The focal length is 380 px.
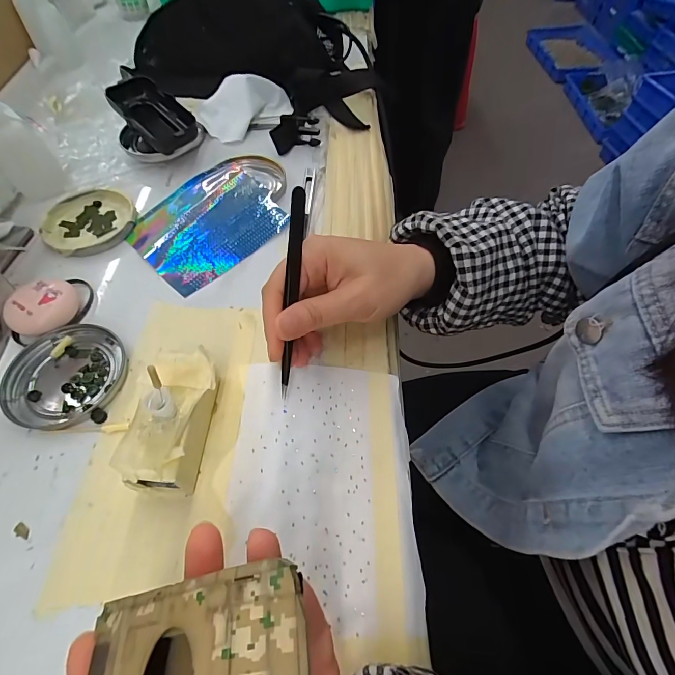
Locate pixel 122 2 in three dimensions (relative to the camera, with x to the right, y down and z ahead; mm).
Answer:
(-348, -542, 607)

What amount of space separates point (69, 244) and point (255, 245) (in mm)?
169

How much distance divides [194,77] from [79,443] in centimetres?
47.5

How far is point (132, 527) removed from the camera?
0.715 feet

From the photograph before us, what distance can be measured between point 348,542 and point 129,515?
5.12 inches

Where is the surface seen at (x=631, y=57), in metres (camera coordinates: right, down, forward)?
(1.570, -1.491, 1.999)

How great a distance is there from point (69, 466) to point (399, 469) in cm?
20.8

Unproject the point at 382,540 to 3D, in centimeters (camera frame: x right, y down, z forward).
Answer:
(2.5, 11.5, 21.3)

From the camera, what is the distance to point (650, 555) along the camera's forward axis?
18.1 cm

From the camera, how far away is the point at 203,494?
22.7cm

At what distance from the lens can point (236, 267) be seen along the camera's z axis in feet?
1.065

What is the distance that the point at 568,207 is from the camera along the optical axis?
1.081 ft

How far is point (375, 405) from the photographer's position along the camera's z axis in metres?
0.256

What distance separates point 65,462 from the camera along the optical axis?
238 mm

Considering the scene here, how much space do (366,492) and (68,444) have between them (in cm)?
19.5

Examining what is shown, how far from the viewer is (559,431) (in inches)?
9.71

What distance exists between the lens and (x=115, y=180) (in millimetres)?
383

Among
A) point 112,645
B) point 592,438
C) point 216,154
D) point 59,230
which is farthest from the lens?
point 216,154

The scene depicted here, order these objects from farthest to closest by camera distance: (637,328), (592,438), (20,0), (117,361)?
1. (20,0)
2. (117,361)
3. (592,438)
4. (637,328)

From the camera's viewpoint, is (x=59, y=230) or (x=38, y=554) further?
(x=59, y=230)

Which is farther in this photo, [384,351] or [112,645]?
[384,351]

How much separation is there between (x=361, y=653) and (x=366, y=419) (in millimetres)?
121

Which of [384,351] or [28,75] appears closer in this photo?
[384,351]
